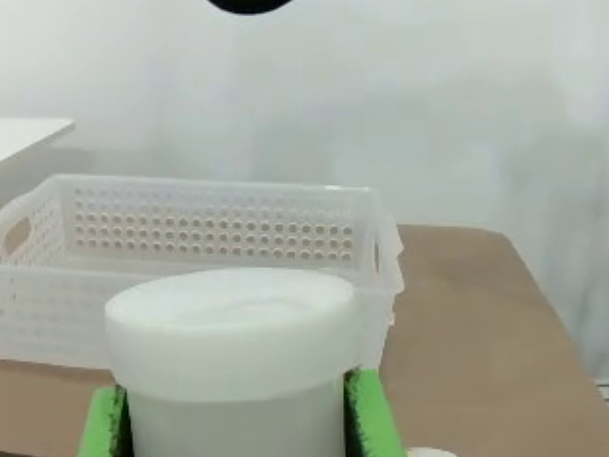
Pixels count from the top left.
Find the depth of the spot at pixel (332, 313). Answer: 12.7 cm
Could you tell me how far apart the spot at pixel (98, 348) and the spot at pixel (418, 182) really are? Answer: 114.4 cm
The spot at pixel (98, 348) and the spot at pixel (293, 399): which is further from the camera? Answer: the spot at pixel (98, 348)
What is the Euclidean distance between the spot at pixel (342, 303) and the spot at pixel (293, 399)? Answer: 2.0 cm
